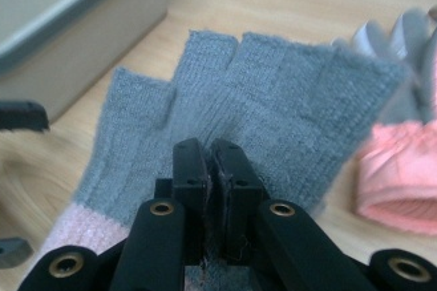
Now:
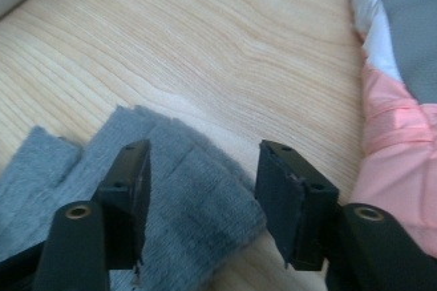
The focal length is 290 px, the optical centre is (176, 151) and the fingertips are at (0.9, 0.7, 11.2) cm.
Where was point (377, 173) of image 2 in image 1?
[370, 165]
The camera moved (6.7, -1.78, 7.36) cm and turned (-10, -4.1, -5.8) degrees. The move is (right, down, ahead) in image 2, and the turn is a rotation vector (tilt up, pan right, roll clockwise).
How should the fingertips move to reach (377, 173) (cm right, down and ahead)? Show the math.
Match in image 1: (370, 165)
Lens distortion: small
Corrected for the turn = (370, 165) rotated by (10, 4.1, 5.8) degrees = (402, 135)
Parallax in y = 135 − 173 = -38 px
Pixels from centre = 135 − 151 = -16 px
Depth = (focal length × move down − pixels from centre × move ahead) ÷ parallax = (290 × (-1.78) − (-16) × 7.36) ÷ (-38) = (-516.2 − (-117.76)) ÷ (-38) = -398.44 ÷ (-38) = 10.5 cm
Right of the camera = (x − centre x) × depth ÷ focal length = (377 − 176) × 10.5 ÷ 290 = 7.3 cm
Down from the camera = (y − centre y) × depth ÷ focal length = (173 − 151) × 10.5 ÷ 290 = 0.8 cm
From the fingertips = (right, down, depth) − fingertips = (7.3, 0.8, 10.5) − (0.9, 0.7, 11.2) = (6.4, 0.1, -0.7) cm
Would the fingertips close on that exact spot? no
